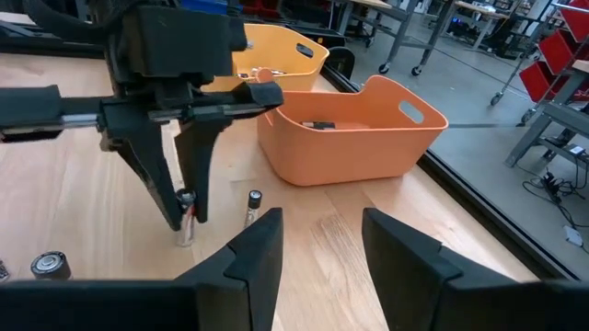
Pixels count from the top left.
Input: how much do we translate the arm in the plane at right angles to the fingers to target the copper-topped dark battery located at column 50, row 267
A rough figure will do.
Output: 14 cm to the left; 5 cm down
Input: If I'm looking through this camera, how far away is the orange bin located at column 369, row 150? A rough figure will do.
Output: Around 29 cm
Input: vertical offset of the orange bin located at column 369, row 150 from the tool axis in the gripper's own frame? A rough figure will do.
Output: 3 cm down
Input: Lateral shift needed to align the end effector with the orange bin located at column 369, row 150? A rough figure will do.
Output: 6 cm to the right
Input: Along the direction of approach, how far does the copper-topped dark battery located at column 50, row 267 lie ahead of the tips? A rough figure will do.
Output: Around 3 cm
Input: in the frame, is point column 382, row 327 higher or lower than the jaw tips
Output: Lower
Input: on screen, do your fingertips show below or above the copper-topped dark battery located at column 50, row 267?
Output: Above
